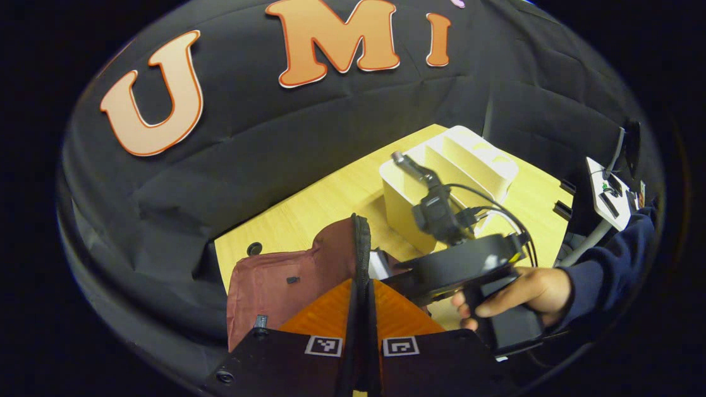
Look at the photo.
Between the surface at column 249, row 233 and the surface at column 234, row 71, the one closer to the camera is the surface at column 234, row 71.
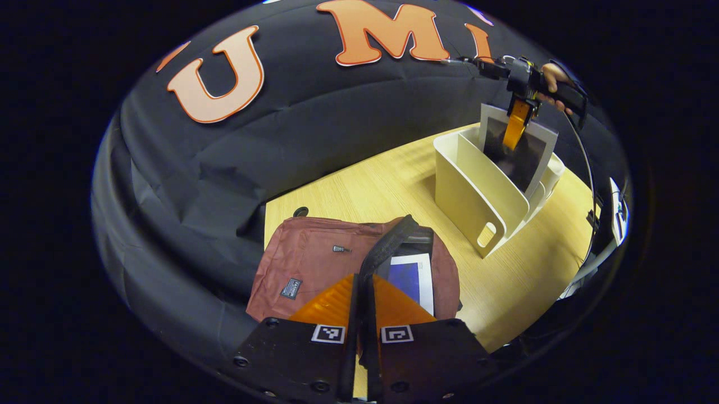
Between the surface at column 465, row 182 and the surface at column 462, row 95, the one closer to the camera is the surface at column 465, row 182.
